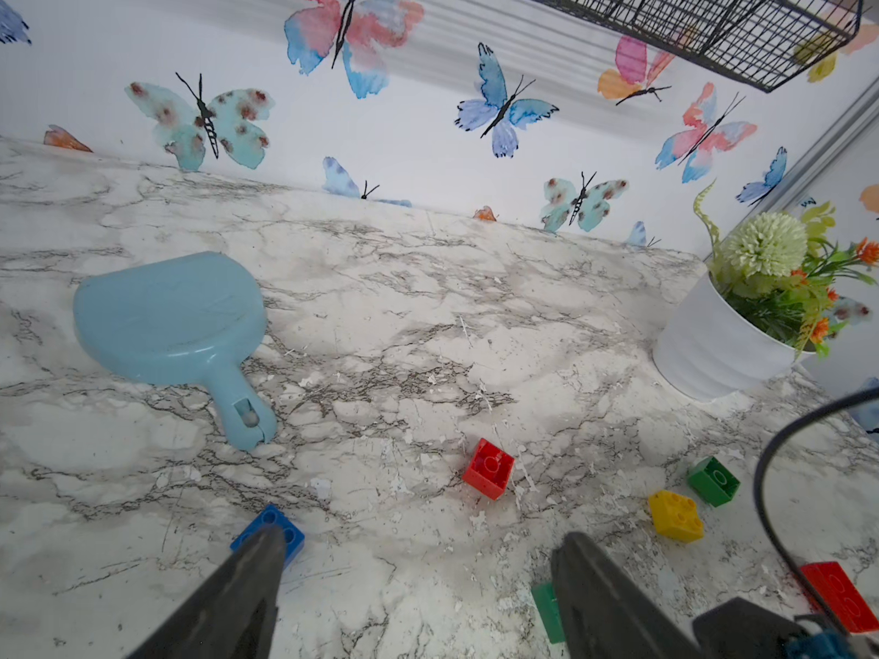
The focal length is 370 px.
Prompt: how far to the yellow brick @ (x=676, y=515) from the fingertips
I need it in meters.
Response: 0.328 m.

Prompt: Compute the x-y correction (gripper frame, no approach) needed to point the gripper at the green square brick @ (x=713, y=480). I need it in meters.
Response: 0.282 m to the right, 0.184 m down.

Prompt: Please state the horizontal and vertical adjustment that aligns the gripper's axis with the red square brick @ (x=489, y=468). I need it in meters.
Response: 0.061 m to the right, 0.141 m down.

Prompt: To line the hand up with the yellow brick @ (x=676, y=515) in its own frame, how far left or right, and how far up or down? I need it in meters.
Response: 0.224 m to the right, 0.184 m down.

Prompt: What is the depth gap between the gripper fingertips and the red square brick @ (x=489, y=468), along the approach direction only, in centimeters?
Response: 16.4 cm.

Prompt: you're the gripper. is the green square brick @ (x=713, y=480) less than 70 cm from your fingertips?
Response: Yes.

